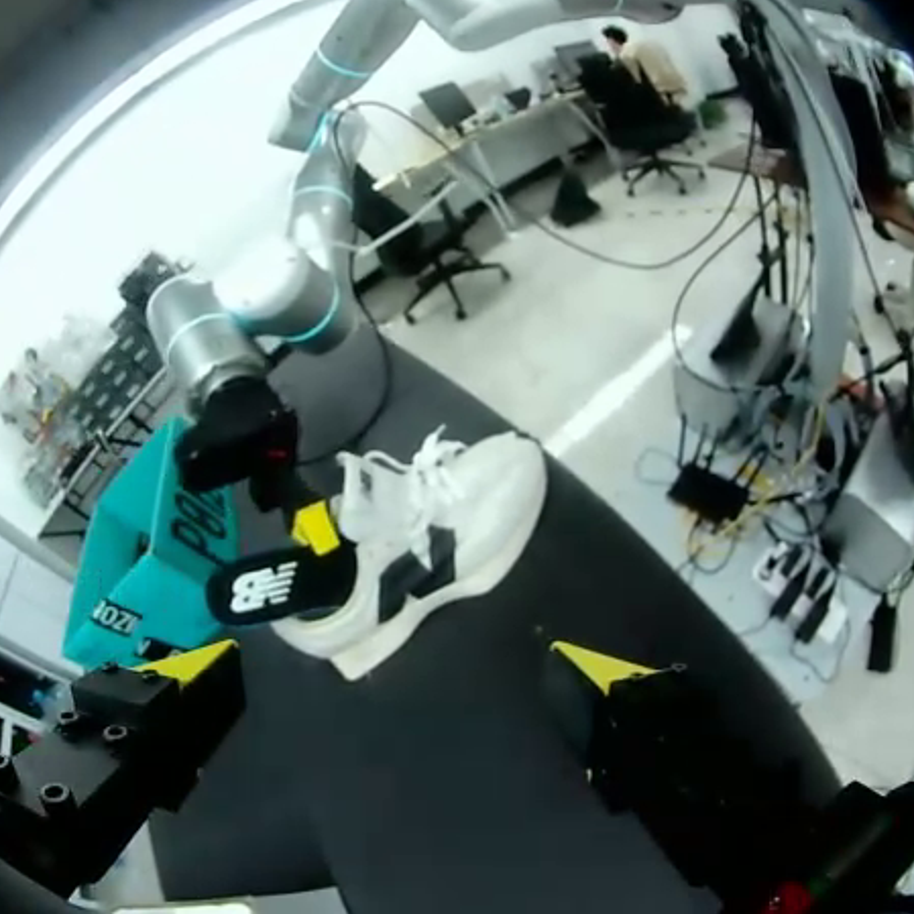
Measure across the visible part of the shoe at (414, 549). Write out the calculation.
True size ≈ 23.4 cm
Opposite edges: (367, 672), (455, 442)
Apparent size = √((455 - 367)² + (672 - 442)²) = 246 px
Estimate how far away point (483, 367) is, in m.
1.853
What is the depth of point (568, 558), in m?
0.346
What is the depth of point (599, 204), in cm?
223.5
